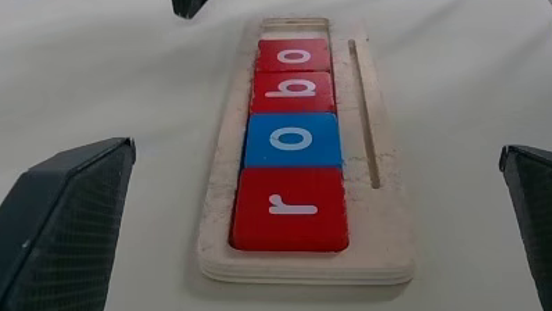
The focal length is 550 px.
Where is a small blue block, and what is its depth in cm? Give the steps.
Location: (282, 140)
Edge pixels: (246, 140), (339, 140)
Span in pixels = 339 - 246 = 93 px
Physical span ≈ 3.3 cm
Depth = focal length · physical span / span in pixels = 550 · 3.3 / 93 = 19.5 cm
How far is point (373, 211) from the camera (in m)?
0.173
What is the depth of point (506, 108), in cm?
22.3
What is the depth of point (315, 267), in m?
0.155
